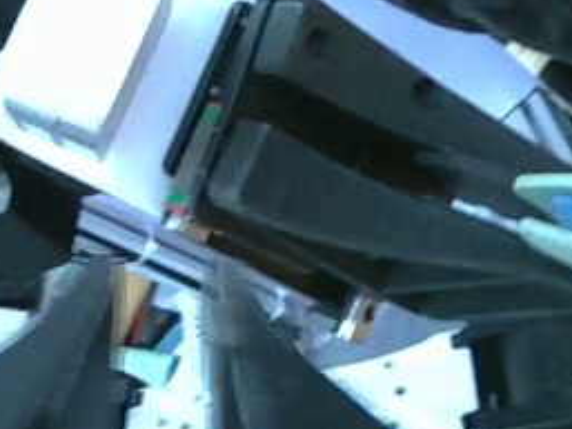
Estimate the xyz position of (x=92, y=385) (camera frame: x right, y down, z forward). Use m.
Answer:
(-0.021, 0.018, 0.101)

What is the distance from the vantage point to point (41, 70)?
191 millimetres

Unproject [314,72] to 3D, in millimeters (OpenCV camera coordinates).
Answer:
(7, -35, 231)

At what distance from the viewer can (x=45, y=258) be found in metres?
0.332

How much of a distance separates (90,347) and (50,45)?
0.334 ft

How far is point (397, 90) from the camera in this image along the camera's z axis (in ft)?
0.788

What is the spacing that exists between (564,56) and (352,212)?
0.371 metres

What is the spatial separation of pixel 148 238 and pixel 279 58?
574 mm

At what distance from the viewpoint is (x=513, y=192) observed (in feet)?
0.797

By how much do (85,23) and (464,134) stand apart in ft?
0.335

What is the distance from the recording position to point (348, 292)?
0.952ft

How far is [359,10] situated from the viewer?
69.6 cm

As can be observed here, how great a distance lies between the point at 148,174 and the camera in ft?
0.737

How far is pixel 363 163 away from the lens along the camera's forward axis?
0.819 feet

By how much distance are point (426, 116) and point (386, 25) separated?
483mm

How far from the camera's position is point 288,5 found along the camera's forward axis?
0.759ft

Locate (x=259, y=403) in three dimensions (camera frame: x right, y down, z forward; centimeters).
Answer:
(-0.3, 1.7, 8.9)
